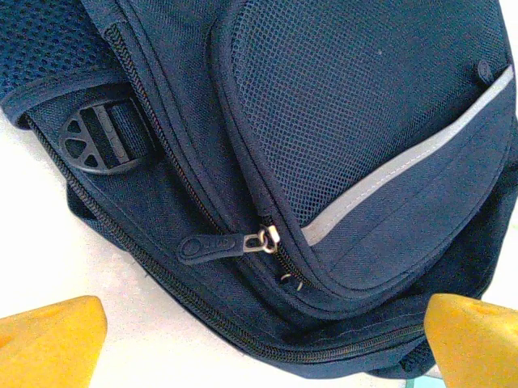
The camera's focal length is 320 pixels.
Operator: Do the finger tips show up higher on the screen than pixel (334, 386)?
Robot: yes
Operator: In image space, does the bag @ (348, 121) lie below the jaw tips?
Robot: no
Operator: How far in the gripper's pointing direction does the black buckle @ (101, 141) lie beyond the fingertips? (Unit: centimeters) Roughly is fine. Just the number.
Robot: 6
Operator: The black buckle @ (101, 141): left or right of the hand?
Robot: left
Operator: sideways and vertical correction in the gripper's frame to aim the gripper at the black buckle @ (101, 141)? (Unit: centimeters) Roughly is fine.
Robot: 7 to the left; 3 up
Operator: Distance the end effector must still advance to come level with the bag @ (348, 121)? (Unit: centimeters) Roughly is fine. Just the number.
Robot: 8
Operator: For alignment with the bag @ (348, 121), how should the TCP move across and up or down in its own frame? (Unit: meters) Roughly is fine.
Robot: 0.04 to the right; 0.04 up
